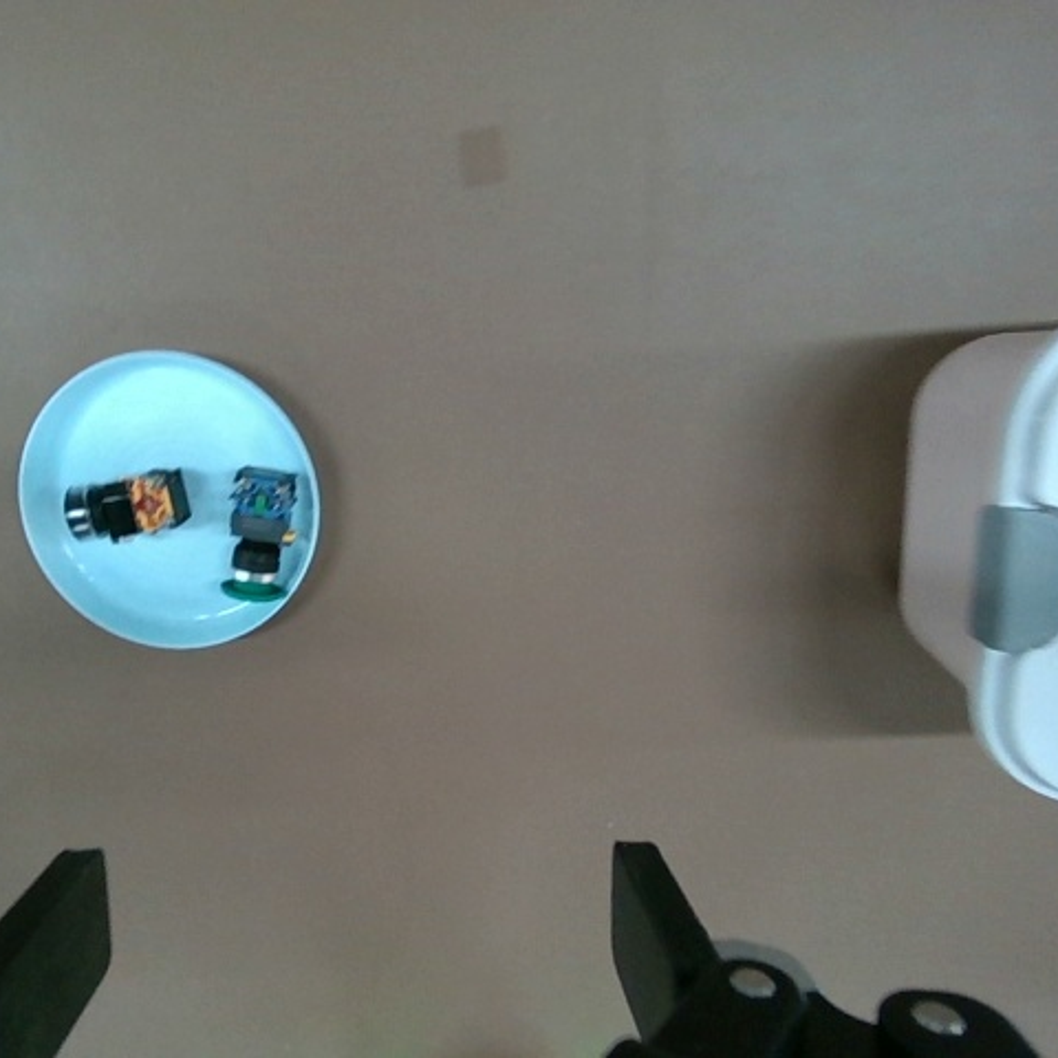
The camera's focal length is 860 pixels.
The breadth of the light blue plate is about 182 mm.
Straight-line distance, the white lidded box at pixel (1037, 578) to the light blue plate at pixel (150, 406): 466 mm.
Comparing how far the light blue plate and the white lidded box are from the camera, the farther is the light blue plate.
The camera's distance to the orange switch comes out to 508 mm.
